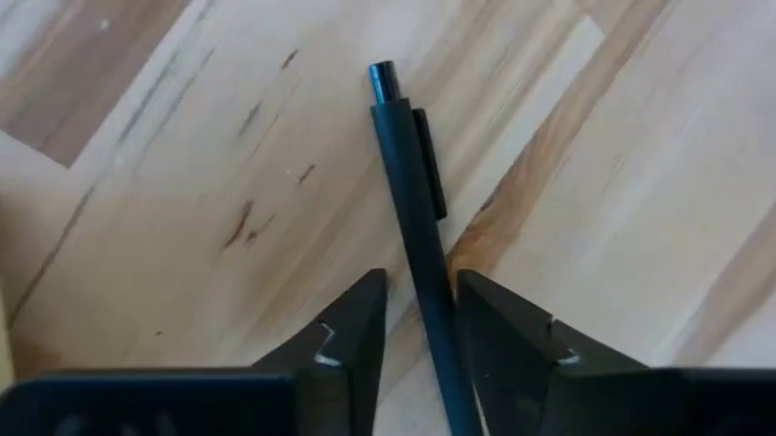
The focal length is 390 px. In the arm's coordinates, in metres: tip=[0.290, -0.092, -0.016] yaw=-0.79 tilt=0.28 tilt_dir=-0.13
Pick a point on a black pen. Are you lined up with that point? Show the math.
Black pen: at (412, 218)
Spot straight below the gripper: (426, 289)
Offset right in the image ≈ -0.006 m
Offset up in the image ≈ 0.021 m
Image right, in the arm's axes = (cos(yaw), sin(yaw)) = (cos(-0.79), sin(-0.79)) = (0.704, -0.710)
Image up, in the arm's axes = (-sin(yaw), cos(yaw)) = (0.710, 0.704)
Move = offset right × image right + offset up × image up = -0.006 × (0.704, -0.710) + 0.021 × (0.710, 0.704) = (0.011, 0.019) m
Target = tip + move = (0.290, -0.092) + (0.011, 0.019) = (0.301, -0.073) m
Length of the move = √(0.011² + 0.019²) = 0.022 m
Lined up (within 0.02 m)? 0.022 ≥ 0.02, so no
